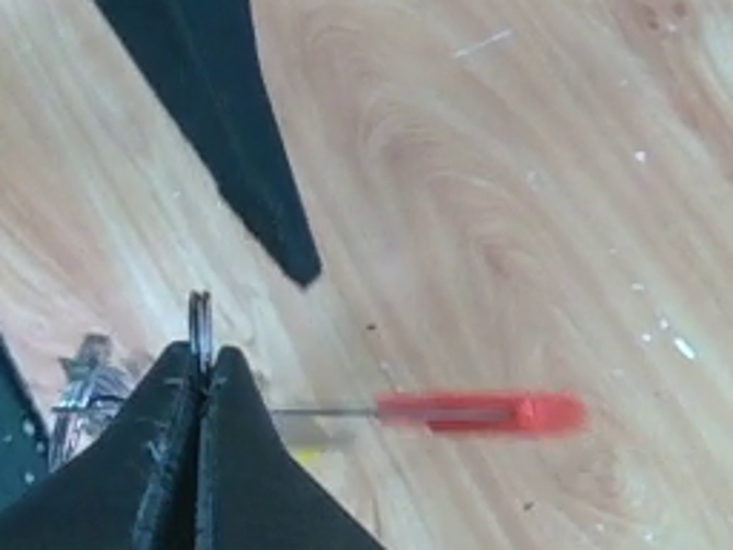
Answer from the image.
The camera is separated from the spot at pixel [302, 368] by 44.8 centimetres.
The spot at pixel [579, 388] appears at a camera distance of 44.3 centimetres.
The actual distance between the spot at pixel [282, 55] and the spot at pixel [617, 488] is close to 19.9 centimetres.
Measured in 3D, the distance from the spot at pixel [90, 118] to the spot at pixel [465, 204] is 14.7 centimetres.
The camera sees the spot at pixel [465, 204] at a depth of 45.5 centimetres.
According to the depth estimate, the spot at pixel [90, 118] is 46.8 centimetres from the camera.
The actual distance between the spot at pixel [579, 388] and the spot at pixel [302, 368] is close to 9.8 centimetres.
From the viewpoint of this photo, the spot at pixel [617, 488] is 43.7 centimetres away.
